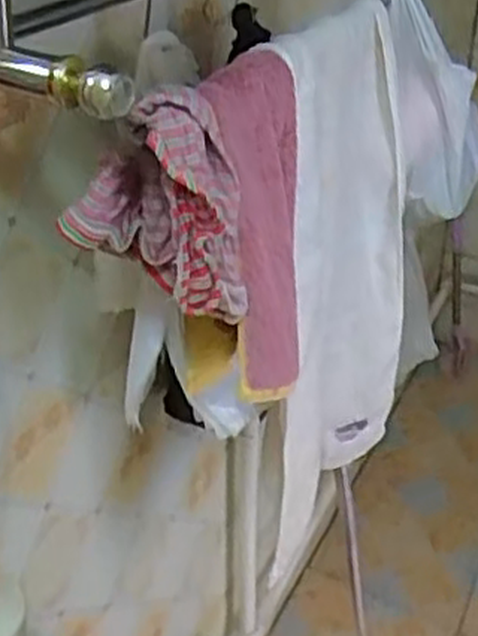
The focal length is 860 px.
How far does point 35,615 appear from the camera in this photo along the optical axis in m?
0.85

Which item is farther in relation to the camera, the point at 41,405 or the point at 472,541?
the point at 472,541

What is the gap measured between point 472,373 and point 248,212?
184.4cm

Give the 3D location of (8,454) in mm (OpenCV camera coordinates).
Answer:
(-194, 114, 726)

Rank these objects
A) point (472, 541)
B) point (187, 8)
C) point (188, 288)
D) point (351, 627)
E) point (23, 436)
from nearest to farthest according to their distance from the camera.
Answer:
point (188, 288) < point (23, 436) < point (187, 8) < point (351, 627) < point (472, 541)

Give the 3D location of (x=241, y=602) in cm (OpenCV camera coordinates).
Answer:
(0.2, 43.8, 138.6)

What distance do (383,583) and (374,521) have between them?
0.14 meters

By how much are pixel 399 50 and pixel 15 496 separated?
0.54 meters

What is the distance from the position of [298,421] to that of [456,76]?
37.3 cm

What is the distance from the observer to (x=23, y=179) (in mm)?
637

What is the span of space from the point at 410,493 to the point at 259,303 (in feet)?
4.75

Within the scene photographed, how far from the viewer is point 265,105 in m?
0.58

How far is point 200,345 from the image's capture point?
64.7 centimetres

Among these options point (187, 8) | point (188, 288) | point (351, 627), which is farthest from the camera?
point (351, 627)

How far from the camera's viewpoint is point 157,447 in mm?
1002

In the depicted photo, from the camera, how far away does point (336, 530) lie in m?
1.70

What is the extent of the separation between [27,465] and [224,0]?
469 millimetres

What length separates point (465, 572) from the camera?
70.59 inches

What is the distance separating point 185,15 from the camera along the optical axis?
82.4 cm

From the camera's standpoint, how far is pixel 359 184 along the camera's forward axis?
810 mm

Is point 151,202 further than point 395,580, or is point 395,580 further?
point 395,580

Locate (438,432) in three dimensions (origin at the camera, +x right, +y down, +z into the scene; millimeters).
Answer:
(465, 264, 2091)

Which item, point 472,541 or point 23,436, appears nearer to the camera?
point 23,436
